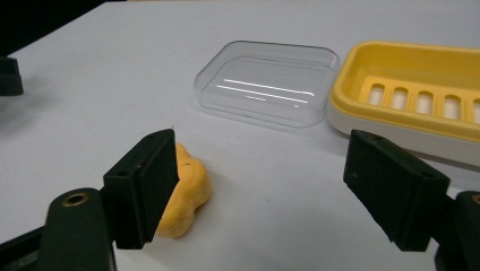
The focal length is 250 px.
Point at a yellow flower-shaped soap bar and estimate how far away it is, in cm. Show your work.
Position in the image: (193, 192)
Opposite edges: (178, 236), (196, 159)
Span in pixels = sqrt((196 - 178)^2 + (236 - 159)^2) = 79 px
Real span ≈ 4.8 cm
Depth = focal length * real span / span in pixels = 250 * 4.8 / 79 = 15.2 cm
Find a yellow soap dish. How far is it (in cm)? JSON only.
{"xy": [405, 93], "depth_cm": 20.4}
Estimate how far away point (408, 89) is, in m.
0.202
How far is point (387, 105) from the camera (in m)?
0.194
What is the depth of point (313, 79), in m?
0.247
